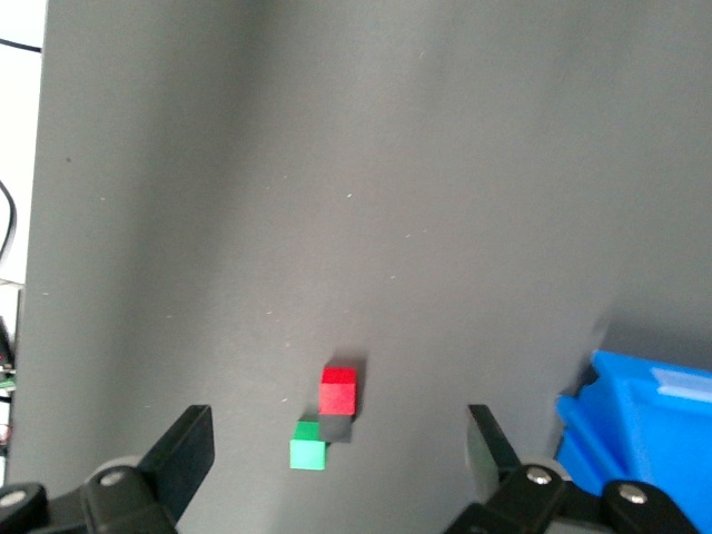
In this image, the depth of pixel (541, 515) is roughly 9.1 cm.
In the depth comparison of pixel (125, 517) and pixel (361, 214), the closer one is pixel (125, 517).
Straight-line distance, pixel (541, 515) to pixel (125, 517): 8.6 cm.
